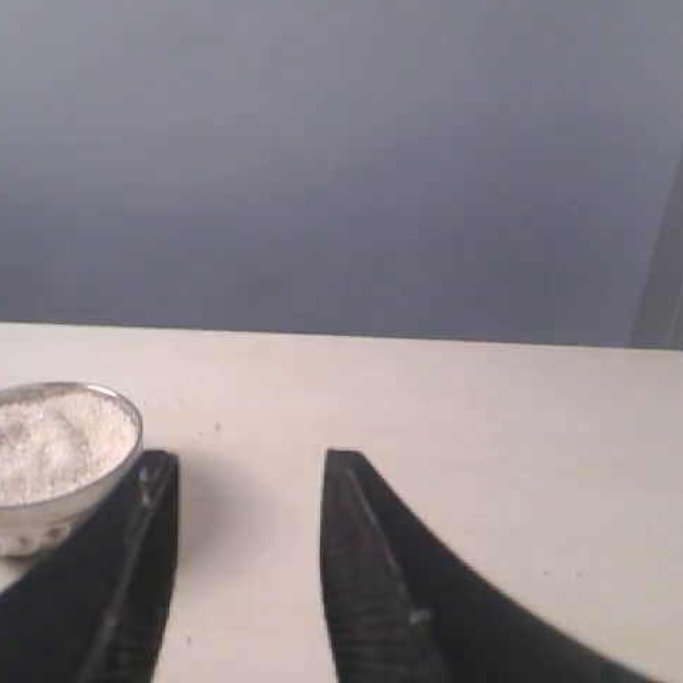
how far till the fingertips are even with the bowl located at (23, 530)
I need it in m.
Answer:
about 0.230 m
quick check: the bowl left or right of the tool tip
Answer:
left
Does the robot need to move its hand up or down, as its camera sees things, to point at the bowl?
Answer:
down
